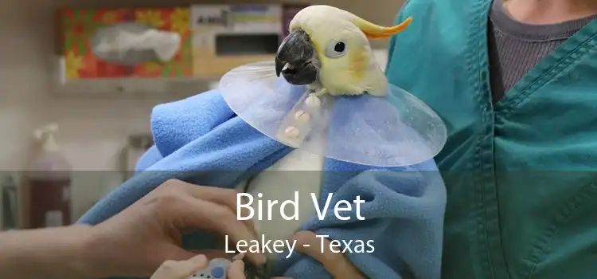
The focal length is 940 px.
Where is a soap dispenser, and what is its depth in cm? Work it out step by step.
Pixel: (47, 184)
Edges: (46, 226), (50, 123)
Size in pixels = √((50 − 46)² + (226 − 123)²) = 103 px
Actual size ≈ 18.0 cm
Distance from the camera = focal length × actual size / size in pixels = 940 × 18.0 / 103 = 164.3 cm
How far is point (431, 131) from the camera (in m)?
1.792
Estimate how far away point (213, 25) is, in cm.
237.6
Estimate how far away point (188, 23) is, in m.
2.341
